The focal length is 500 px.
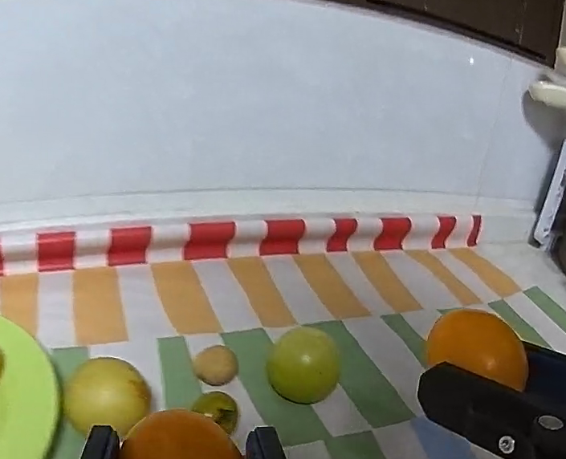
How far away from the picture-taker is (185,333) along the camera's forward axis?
0.364m

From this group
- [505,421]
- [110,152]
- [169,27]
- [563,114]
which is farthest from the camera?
[563,114]

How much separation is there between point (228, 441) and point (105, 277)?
1.111 ft

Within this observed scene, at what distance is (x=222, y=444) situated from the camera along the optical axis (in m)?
0.106

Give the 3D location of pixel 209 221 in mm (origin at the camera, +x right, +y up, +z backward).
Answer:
(-67, 8, -455)

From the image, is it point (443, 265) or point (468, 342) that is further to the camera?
point (443, 265)

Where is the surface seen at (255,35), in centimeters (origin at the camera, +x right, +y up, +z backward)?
(-1.8, 17.3, -41.7)

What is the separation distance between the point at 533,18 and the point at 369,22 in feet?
1.141

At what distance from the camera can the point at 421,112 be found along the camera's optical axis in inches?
20.67

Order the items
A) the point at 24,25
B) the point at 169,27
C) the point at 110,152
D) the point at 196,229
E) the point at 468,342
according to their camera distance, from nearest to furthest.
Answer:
the point at 468,342 → the point at 24,25 → the point at 169,27 → the point at 110,152 → the point at 196,229

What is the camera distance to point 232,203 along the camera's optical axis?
0.480 metres

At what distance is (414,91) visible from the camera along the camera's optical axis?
509 millimetres

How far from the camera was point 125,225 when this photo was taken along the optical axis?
0.424 m

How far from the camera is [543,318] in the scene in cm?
47.1

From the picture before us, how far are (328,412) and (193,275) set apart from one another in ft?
0.610

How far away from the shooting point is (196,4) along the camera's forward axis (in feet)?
1.258

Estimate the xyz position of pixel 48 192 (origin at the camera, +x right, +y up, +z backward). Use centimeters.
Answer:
(-20.4, 3.8, -40.2)

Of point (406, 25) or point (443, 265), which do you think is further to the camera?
point (443, 265)

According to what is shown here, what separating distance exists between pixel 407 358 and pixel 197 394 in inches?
6.95

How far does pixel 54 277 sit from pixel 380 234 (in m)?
0.341

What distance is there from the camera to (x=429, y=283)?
50.5 cm

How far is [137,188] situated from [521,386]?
1.212 ft
